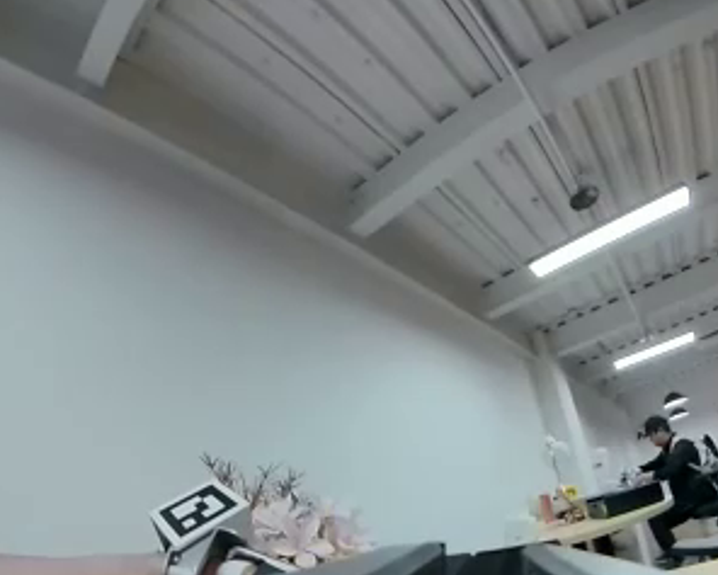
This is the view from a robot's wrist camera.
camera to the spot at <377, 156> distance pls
2.41 m.
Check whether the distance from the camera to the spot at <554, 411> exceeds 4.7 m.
No.
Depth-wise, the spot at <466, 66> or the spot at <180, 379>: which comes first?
The spot at <180, 379>.
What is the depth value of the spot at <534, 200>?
2.63 m.
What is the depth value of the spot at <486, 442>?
2.53 m.
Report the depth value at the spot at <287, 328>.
1.92 m.
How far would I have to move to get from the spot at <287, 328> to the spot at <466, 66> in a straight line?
1.69 m.
